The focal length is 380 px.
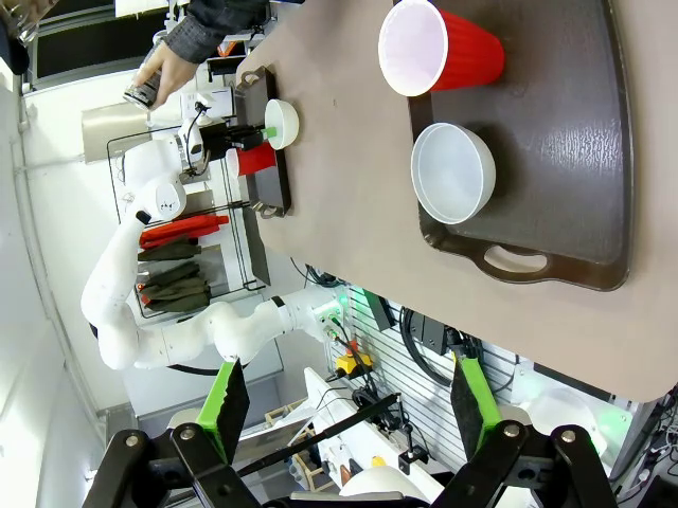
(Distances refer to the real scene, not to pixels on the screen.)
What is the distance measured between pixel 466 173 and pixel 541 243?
129mm

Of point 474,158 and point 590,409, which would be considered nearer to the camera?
point 474,158

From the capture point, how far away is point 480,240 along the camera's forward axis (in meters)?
0.454

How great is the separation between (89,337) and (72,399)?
803mm

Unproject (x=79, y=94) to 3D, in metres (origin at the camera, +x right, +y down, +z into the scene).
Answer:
(-2.791, -1.799, 3.167)

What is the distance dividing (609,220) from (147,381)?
187.96 inches

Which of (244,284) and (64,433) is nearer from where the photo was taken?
(64,433)

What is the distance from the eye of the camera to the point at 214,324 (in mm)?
1003

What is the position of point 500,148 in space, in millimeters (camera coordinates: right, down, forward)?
(179, -127, 390)

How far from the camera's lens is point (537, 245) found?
38.3 cm

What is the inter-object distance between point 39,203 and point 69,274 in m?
0.883

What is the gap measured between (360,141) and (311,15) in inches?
11.55

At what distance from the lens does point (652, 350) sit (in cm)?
27.7

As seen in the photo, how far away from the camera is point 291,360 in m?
4.063

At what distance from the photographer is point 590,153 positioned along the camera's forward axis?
0.297 meters

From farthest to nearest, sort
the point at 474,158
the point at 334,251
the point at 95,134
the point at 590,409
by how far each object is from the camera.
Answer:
the point at 95,134
the point at 334,251
the point at 590,409
the point at 474,158

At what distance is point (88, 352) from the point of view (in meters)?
3.883

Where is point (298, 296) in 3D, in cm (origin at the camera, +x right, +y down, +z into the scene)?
(-12.5, 10.4, 113.9)

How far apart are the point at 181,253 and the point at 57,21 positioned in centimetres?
312.5

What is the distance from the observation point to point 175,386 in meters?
4.213

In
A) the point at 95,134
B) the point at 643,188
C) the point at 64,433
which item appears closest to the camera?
the point at 643,188

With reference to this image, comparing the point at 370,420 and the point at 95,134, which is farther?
the point at 95,134

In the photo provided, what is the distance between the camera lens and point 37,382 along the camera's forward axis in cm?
273.5
